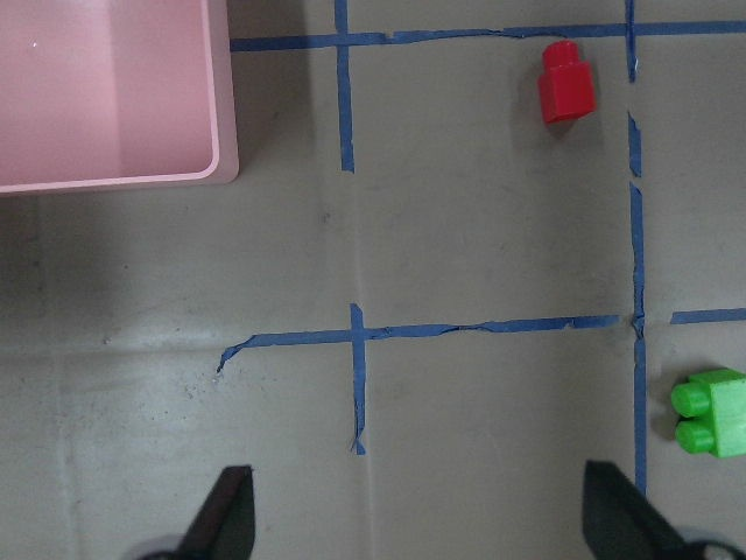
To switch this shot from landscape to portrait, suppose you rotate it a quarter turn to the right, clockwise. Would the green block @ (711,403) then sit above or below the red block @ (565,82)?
below
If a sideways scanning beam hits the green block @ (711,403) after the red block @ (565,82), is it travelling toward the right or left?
right
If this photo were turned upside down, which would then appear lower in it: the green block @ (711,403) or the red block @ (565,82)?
the red block
